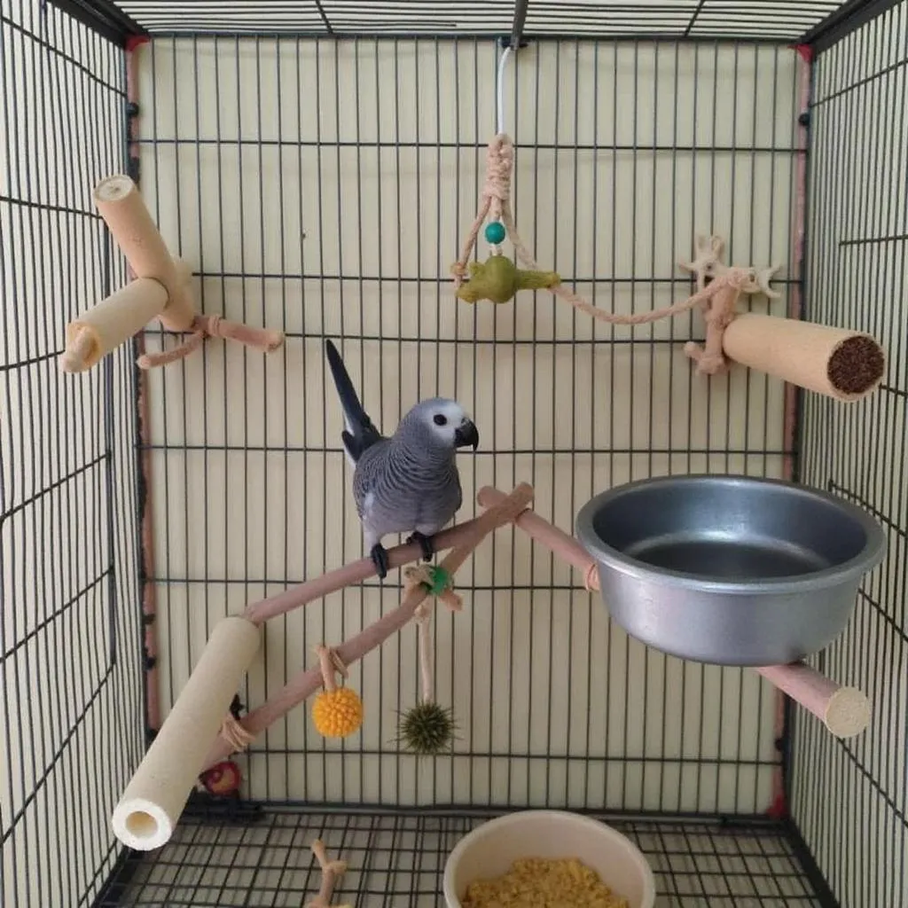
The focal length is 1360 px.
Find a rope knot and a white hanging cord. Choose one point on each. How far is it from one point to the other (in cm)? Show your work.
Rope knot: at (498, 168), depth: about 129.2 cm
White hanging cord: at (501, 90), depth: about 139.4 cm
Gap in the image plane: about 10.3 cm
Depth gap = 139.4 - 129.2 = 10.2 cm
Distance = sqrt(gap in the image plane^2 + depth gap^2) = sqrt(10.3^2 + 10.2^2) = 14.5 cm
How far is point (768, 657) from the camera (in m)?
1.090
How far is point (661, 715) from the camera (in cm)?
155.9
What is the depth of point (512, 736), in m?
1.570
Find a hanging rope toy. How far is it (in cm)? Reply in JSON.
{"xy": [538, 278], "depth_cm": 131.0}
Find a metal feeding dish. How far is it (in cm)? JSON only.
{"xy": [729, 566], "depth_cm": 124.1}
